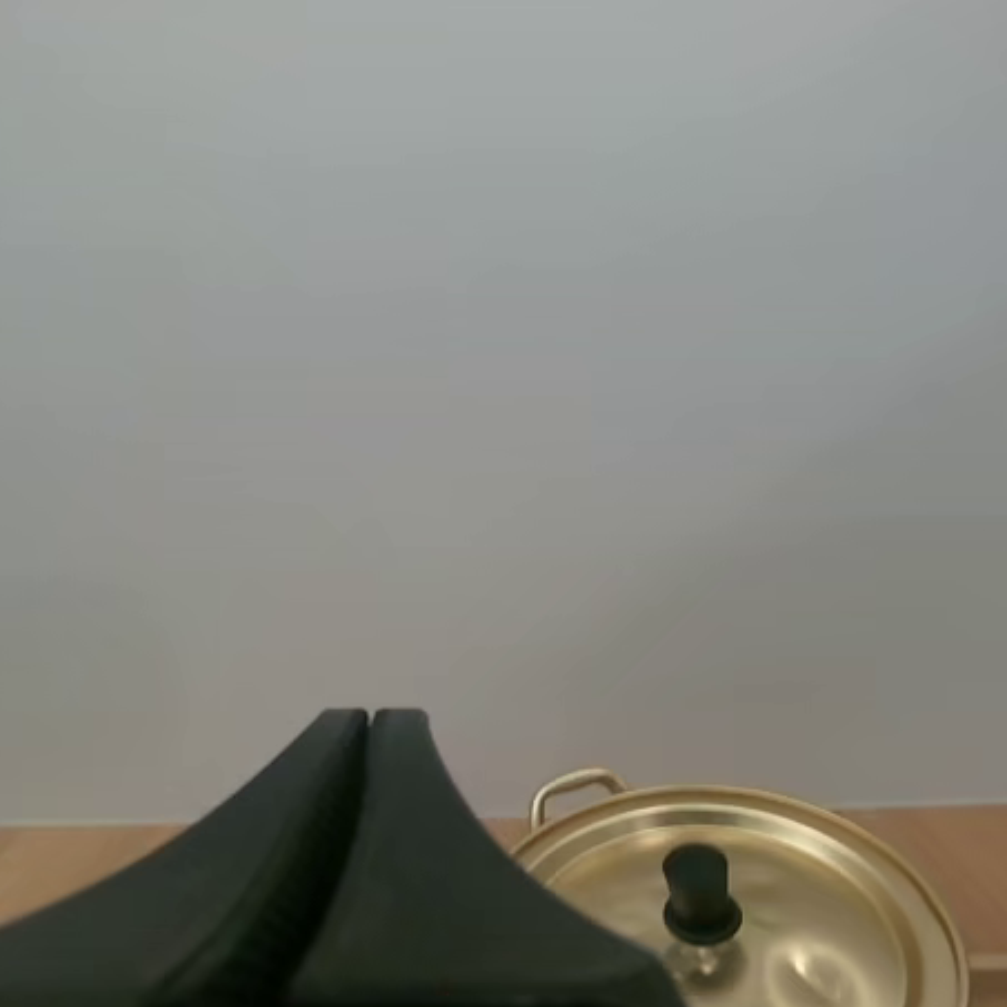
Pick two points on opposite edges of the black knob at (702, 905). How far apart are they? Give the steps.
Real size ≈ 3.5 cm
Edges: (700, 843), (704, 945)
Size in pixels = √((704 − 700)² + (945 − 843)²) = 102 px
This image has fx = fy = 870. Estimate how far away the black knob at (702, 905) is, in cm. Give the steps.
Depth = focal length × real size / size in pixels = 870 × 3.5 / 102 = 29.9 cm
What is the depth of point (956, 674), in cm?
50.1
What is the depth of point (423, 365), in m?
0.459
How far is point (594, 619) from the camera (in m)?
0.499
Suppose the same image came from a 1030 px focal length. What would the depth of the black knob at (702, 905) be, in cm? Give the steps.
Depth = focal length × real size / size in pixels = 1030 × 3.5 / 102 = 35.3 cm
